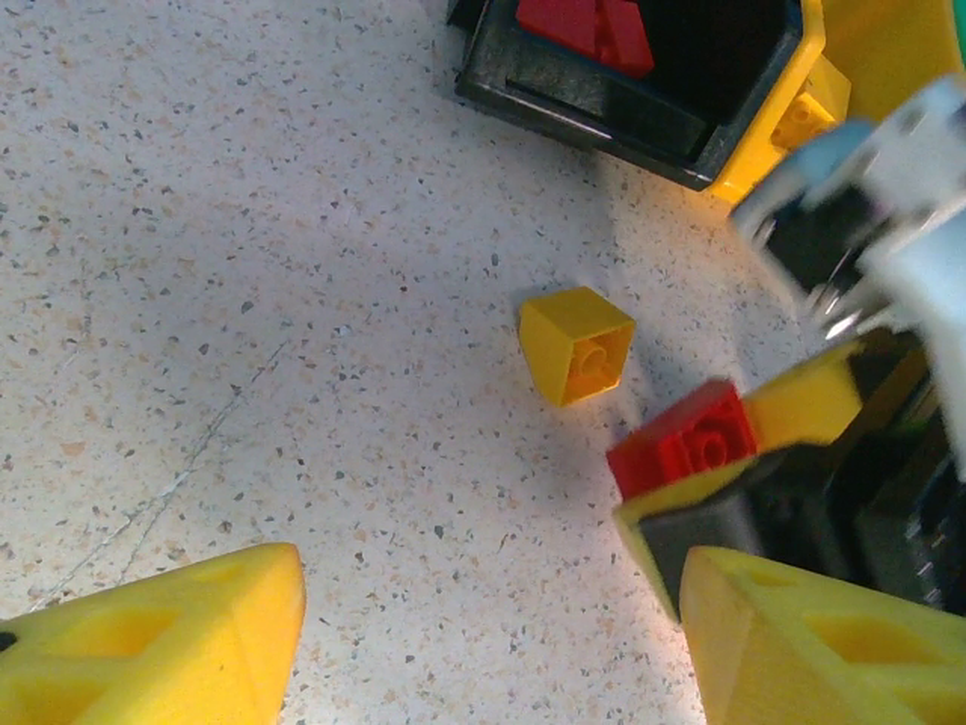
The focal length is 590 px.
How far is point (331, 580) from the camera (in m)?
0.18
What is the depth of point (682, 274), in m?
0.28
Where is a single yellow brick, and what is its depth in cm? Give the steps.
Location: (574, 345)
Edge pixels: (525, 357), (634, 330)
Apparent size = √((634 - 525)² + (357 - 330)²) = 112 px
True size ≈ 4.2 cm
Distance = focal length × true size / apparent size = 590 × 4.2 / 112 = 22.1 cm
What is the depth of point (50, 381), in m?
0.16
